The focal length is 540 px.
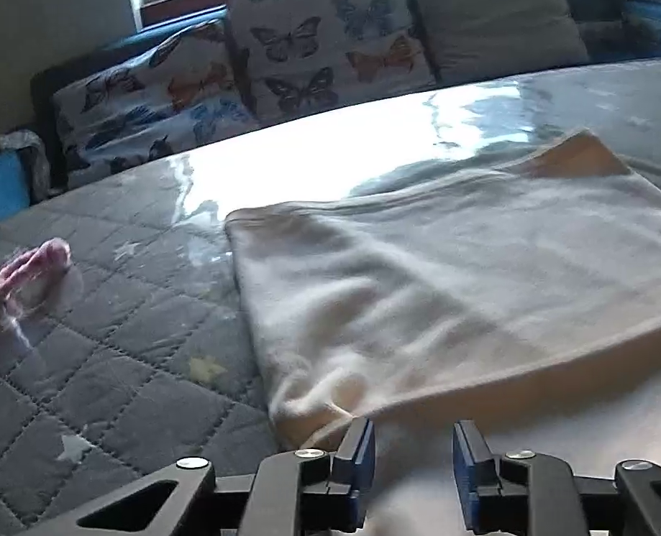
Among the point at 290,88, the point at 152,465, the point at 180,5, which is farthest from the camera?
the point at 180,5

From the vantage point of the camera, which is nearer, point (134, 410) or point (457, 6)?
point (134, 410)

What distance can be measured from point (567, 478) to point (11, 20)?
209.2 centimetres

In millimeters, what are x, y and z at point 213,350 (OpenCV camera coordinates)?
(-61, 41, 267)

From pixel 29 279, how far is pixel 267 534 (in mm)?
376

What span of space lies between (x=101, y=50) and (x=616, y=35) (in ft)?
6.37

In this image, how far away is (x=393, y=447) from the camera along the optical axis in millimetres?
167

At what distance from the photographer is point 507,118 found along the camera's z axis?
462 millimetres

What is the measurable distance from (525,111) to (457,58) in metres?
1.39

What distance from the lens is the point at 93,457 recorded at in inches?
8.70

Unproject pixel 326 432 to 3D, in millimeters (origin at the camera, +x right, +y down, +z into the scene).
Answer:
(-2, 57, 180)

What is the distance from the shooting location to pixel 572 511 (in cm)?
7.2

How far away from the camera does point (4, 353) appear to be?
304mm

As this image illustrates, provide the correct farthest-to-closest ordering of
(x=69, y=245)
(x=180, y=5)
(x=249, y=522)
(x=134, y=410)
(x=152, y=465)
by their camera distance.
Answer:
(x=180, y=5)
(x=69, y=245)
(x=134, y=410)
(x=152, y=465)
(x=249, y=522)

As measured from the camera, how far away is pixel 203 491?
3.36 inches

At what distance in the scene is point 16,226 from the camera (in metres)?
0.48

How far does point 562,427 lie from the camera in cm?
17.9

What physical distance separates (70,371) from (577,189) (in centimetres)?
34.1

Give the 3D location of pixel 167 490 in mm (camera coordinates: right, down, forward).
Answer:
(-30, 38, 86)

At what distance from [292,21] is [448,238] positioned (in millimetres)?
1516

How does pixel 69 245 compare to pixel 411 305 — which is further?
pixel 69 245

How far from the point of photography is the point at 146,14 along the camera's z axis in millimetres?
1808

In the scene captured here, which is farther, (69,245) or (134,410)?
(69,245)
